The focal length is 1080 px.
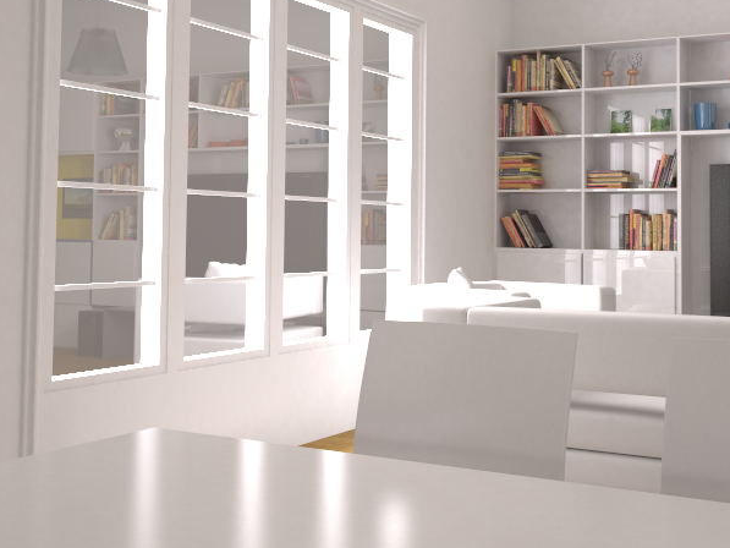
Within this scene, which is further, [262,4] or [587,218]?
[587,218]

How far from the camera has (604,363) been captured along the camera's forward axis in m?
3.72

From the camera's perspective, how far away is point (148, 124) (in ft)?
15.5

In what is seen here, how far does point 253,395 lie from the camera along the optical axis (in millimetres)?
5405

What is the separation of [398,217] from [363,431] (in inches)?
175

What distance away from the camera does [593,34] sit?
26.2 feet

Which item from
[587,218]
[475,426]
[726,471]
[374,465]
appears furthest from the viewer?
[587,218]

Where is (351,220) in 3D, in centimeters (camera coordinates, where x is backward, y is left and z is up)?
(-619, 8, 30)

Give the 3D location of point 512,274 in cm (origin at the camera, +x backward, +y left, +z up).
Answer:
(-795, -108, 0)

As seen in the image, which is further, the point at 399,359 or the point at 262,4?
the point at 262,4

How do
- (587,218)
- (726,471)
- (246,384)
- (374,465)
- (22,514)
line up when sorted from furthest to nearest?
1. (587,218)
2. (246,384)
3. (726,471)
4. (374,465)
5. (22,514)

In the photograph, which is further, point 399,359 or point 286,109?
point 286,109

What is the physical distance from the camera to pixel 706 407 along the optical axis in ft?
6.81

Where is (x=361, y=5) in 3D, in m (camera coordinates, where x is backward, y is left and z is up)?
(-6.21, 0.02, 1.56)

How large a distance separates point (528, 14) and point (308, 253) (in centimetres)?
338

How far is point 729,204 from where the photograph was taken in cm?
739

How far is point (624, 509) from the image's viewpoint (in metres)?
1.64

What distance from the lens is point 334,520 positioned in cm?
155

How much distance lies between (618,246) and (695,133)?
1018 mm

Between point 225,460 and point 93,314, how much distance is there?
8.83 ft

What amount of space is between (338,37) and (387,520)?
4839mm

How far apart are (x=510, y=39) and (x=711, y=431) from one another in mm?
6516

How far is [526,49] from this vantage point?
309 inches
